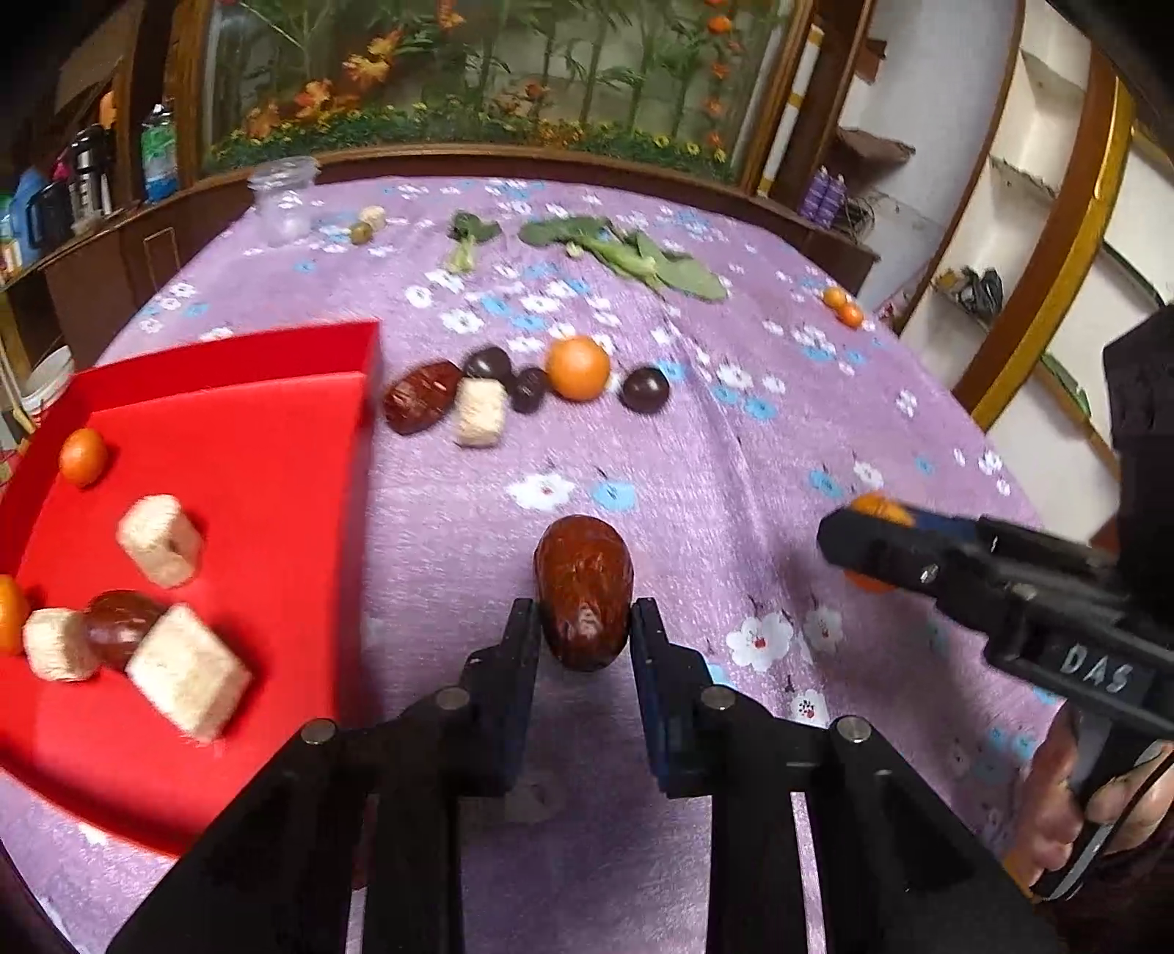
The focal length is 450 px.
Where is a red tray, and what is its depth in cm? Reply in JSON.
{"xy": [279, 470], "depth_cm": 16.9}
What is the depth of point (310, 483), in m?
0.169
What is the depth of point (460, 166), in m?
0.969
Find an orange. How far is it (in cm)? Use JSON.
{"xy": [578, 367], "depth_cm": 22.1}
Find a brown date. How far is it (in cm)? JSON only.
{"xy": [582, 591], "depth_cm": 11.3}
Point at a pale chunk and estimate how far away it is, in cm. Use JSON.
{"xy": [480, 412], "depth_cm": 18.6}
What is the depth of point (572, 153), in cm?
103.8
